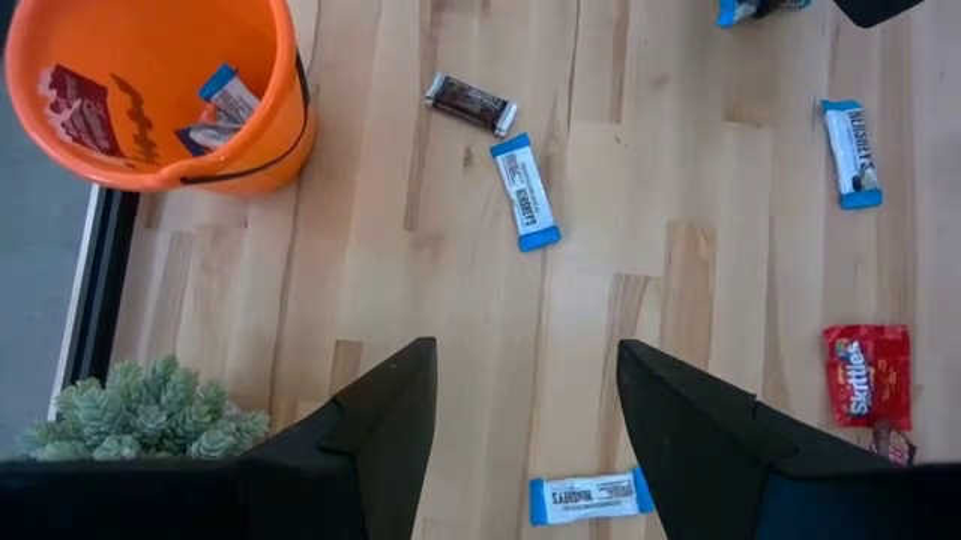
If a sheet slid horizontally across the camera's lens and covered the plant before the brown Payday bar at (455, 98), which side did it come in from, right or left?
Left
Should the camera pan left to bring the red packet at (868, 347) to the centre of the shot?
No
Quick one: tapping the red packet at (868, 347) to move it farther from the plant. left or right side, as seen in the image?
Left
